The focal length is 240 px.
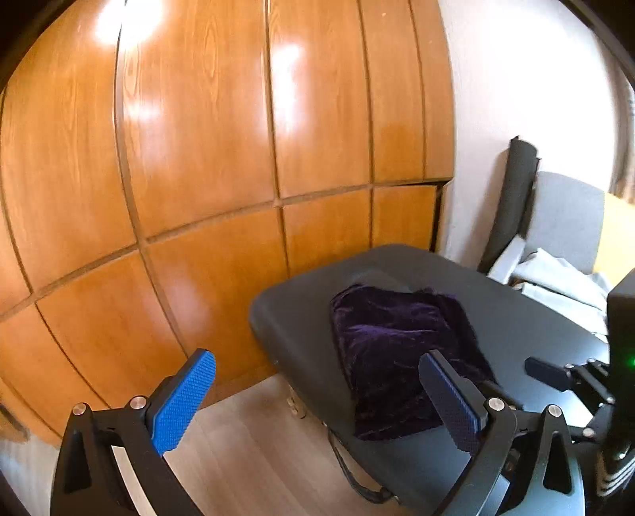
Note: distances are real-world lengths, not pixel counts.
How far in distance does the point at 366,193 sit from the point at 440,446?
74.5 centimetres

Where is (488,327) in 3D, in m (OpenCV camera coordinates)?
(0.325, 0.098, 0.371)

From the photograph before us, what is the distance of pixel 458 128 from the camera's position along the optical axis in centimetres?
100.8

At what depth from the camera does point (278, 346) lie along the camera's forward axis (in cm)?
40.1

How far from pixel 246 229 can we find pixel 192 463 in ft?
2.337

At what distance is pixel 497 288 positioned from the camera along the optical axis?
1.561 feet

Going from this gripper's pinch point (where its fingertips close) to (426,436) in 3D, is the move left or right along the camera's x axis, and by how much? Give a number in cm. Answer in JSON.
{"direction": "right", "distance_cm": 13.0}

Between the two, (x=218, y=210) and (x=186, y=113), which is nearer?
(x=186, y=113)

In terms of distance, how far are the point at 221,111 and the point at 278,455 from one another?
34.96 inches

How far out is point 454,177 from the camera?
1.153 metres

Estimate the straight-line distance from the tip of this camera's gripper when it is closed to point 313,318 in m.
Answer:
0.315

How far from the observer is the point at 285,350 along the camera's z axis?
0.385m

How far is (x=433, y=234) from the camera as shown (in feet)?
3.945

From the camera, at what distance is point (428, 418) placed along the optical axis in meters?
0.232

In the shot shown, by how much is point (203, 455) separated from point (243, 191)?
764 mm

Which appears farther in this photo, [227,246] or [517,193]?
[517,193]

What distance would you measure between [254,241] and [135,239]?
29.9cm

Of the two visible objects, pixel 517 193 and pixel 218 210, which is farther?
pixel 517 193

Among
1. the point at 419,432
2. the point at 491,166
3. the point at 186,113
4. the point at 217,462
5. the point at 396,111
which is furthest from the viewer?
the point at 491,166

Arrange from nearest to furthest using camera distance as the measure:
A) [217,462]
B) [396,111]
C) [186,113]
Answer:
[186,113] → [217,462] → [396,111]

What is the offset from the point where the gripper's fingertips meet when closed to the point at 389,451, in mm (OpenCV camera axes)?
(83, 166, 85)

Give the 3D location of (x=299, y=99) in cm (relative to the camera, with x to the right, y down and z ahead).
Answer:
(-4.5, -45.1, 50.8)

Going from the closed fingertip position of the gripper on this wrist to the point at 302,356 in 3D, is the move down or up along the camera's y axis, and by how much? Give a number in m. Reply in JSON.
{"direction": "down", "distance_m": 0.090}

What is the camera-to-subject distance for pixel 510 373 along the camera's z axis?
0.891ft

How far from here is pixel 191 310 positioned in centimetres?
56.4

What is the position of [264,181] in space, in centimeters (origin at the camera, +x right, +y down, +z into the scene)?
(-12.9, -23.0, 55.5)

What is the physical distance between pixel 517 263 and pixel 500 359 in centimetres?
55.9
